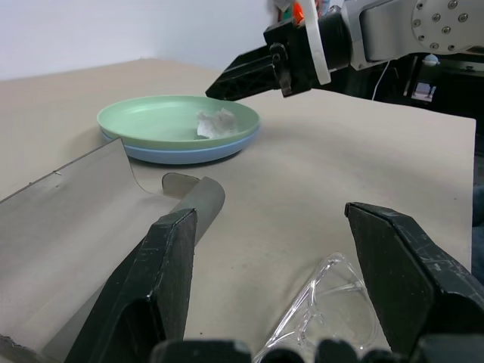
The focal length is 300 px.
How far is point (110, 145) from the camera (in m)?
0.23
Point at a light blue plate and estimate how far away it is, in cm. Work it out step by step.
Pixel: (152, 155)
Opposite edges: (134, 157), (250, 142)
Apparent size = sqrt((250 - 134)^2 + (157 - 142)^2) = 117 px
Real size ≈ 12.2 cm
Depth = focal length * real size / apparent size = 300 * 12.2 / 117 = 31.3 cm
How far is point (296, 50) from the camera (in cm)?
24.9
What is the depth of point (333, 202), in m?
0.26
